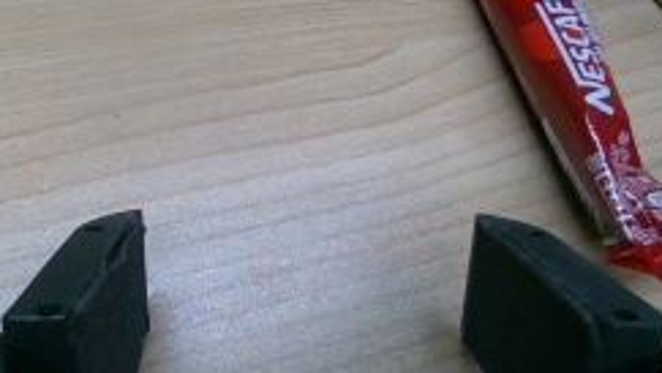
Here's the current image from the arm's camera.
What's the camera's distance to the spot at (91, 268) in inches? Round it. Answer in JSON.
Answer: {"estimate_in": 3}
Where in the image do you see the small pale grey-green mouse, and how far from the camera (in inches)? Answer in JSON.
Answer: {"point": null, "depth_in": null}
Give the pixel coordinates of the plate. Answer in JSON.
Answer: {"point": null}
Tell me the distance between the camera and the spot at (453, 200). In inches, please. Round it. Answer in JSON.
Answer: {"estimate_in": 5}
